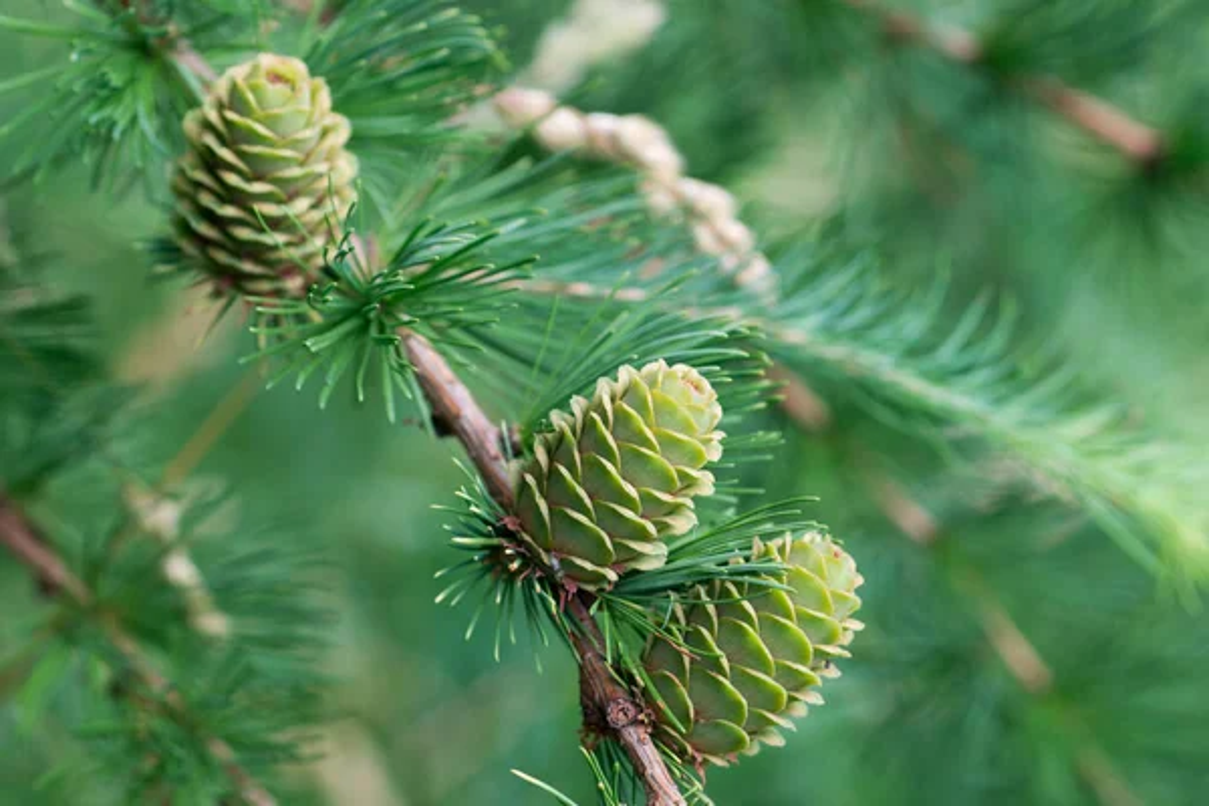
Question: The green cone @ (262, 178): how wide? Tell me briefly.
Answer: The green cone @ (262, 178) is approximately 0.8in in width.

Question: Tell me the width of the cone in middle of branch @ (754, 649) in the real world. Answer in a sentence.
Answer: A gripper closing on the cone in middle of branch @ (754, 649) needs an opening of about 0.7in.

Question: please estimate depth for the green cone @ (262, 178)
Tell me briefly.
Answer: The green cone @ (262, 178) is at a depth of 8.7in.

